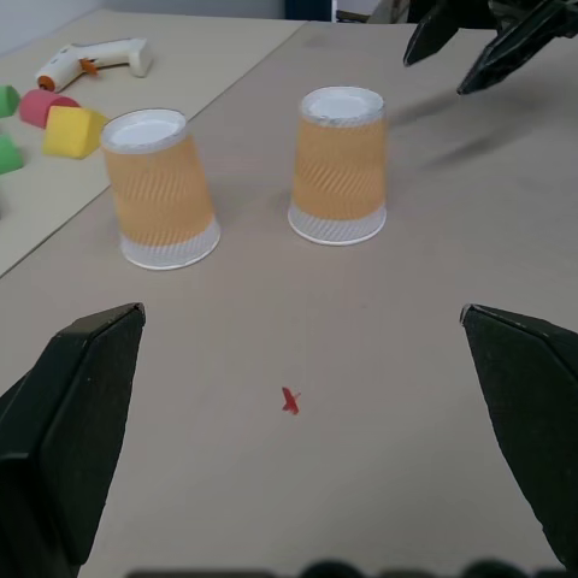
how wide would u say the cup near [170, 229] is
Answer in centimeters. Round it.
6 cm wide.
